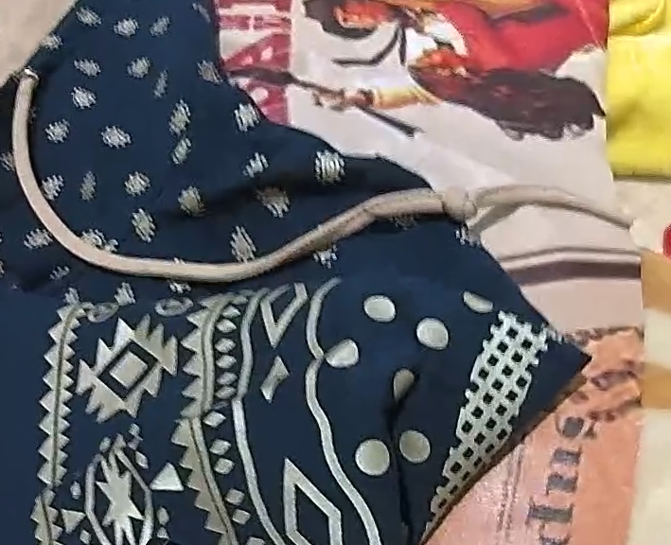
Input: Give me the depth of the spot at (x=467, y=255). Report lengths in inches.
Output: 7 inches
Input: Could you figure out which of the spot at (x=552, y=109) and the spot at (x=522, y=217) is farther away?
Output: the spot at (x=552, y=109)
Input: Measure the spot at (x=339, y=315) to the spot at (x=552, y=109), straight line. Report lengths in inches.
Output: 7 inches
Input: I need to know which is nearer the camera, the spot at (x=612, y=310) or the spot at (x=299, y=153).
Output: the spot at (x=612, y=310)
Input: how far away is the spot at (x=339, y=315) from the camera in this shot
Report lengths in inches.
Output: 6 inches
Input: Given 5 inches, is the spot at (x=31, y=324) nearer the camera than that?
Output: no
